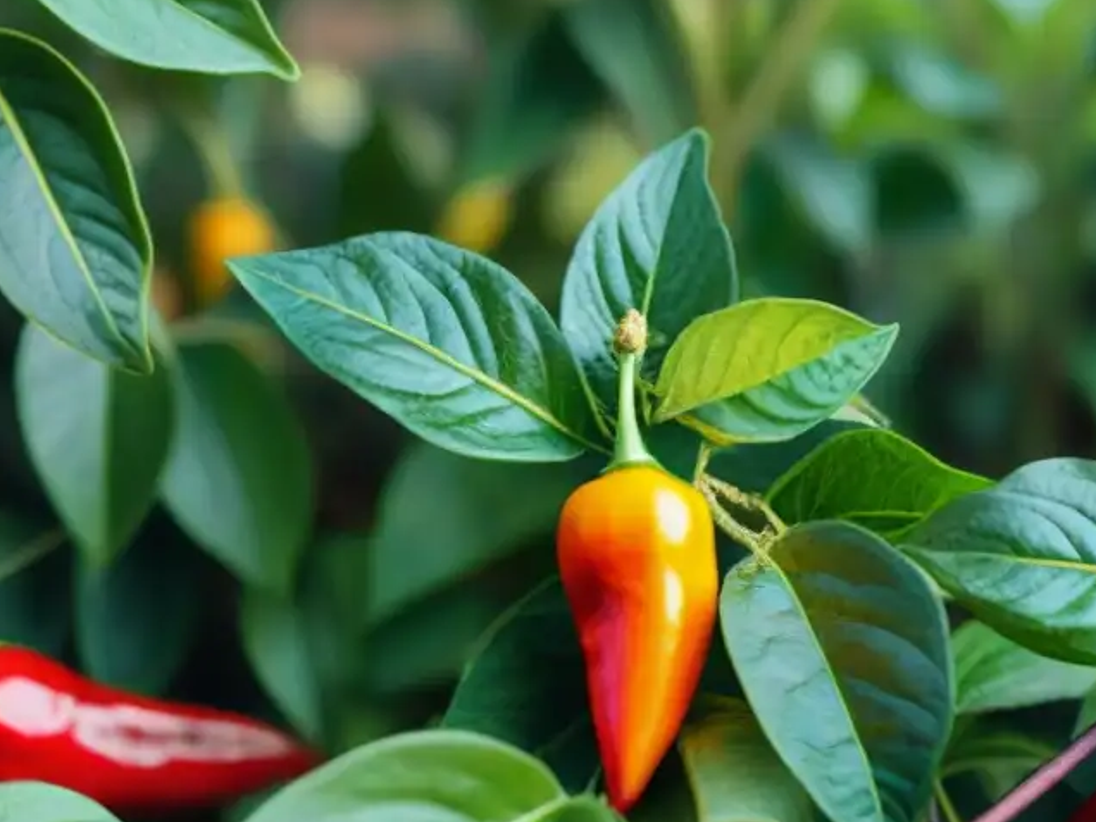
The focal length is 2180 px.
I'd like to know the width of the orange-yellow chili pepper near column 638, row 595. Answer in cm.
2.0 cm
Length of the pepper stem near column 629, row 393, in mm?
21 mm
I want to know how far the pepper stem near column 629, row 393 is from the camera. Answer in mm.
298 mm
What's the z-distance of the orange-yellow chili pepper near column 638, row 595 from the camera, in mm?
288 mm
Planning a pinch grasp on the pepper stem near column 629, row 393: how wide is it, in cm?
0.3 cm
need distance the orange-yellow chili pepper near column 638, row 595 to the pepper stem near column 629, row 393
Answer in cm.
2.9 cm
